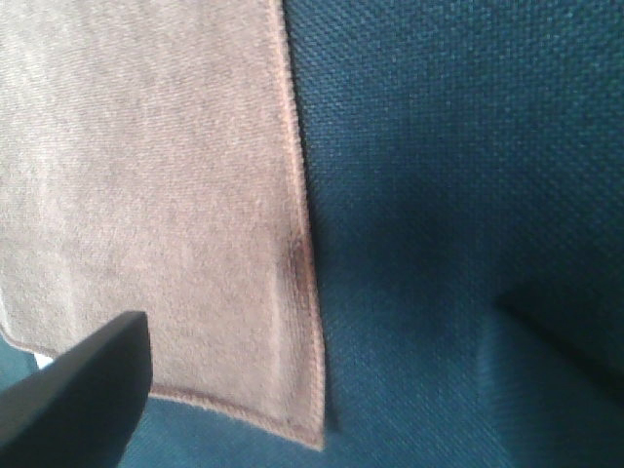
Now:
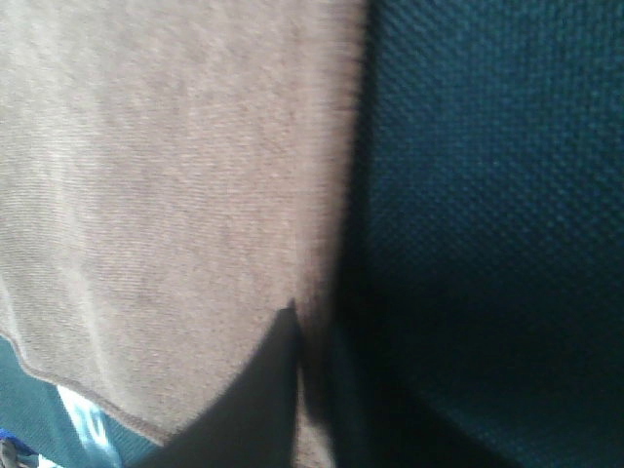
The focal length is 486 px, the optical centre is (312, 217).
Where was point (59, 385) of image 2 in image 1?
[37, 353]
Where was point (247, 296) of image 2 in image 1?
[187, 261]
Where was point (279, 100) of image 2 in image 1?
[205, 113]
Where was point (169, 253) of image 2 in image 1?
[129, 231]
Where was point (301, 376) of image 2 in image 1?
moved
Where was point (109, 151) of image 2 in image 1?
[84, 153]
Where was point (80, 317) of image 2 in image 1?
[57, 292]
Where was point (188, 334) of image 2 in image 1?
[144, 297]
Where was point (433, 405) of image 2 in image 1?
on the gripper
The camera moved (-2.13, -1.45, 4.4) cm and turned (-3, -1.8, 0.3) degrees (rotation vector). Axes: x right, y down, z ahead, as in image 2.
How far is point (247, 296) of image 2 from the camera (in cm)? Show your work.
In image 1: (187, 261)
Lens distortion: small
Without the rotation = (187, 261) rotated by (3, 1.8, -0.3) degrees = (204, 236)
Disparity in y = 236 - 296 = -60 px
Pixels from centre = 236 - 217 = 19 px
Depth = (focal length × move down - pixels from centre × move ahead) / disparity = (486 × (-1.45) - 19 × 4.4) / (-60) = (-704.7 - 83.6) / (-60) = -788.3 / (-60) = 13.1 cm
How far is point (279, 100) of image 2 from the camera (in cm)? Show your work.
In image 1: (205, 113)
Lens distortion: small
Without the rotation = (205, 113) rotated by (3, 1.8, -0.3) degrees = (219, 87)
Disparity in x = 219 - 279 = -60 px
Pixels from centre = 219 - 312 = -93 px
Depth = (focal length × move right - pixels from centre × move ahead) / disparity = (486 × (-2.13) - (-93) × 4.4) / (-60) = (-1035.18 - (-409.2)) / (-60) = -625.98 / (-60) = 10.4 cm
